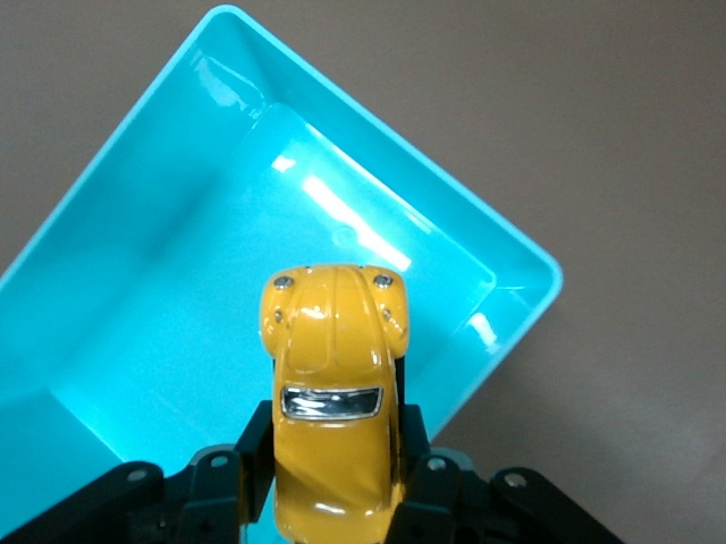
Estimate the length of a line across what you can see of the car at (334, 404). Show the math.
True size ≈ 3.8 cm
Endpoints: (272, 404), (398, 404)
Apparent size = 398 - 272 = 126 px
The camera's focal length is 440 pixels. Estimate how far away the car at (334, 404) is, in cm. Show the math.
Distance from the camera = focal length × true size / apparent size = 440 × 3.8 / 126 = 13.3 cm
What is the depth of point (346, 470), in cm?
12.8
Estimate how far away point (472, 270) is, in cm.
32.3
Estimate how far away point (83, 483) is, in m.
0.310
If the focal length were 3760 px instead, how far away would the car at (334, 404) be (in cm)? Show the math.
Distance from the camera = focal length × true size / apparent size = 3760 × 3.8 / 126 = 113.4 cm
